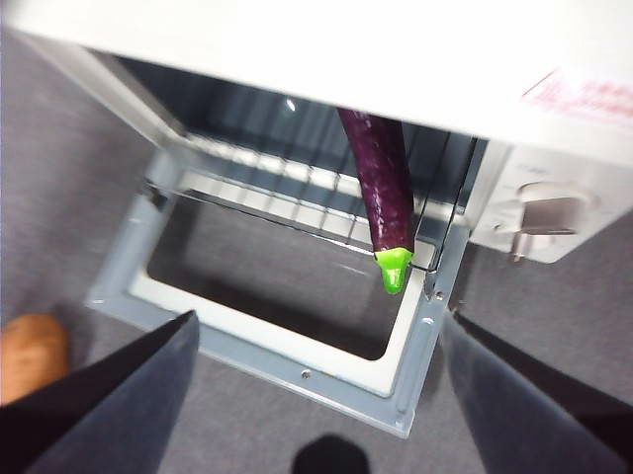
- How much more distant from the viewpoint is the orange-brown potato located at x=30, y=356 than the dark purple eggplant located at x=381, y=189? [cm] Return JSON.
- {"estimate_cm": 9.0}
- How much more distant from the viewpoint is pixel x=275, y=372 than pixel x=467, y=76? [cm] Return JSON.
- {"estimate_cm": 14.3}
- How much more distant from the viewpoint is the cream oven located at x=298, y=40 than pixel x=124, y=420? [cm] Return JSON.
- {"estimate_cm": 13.9}
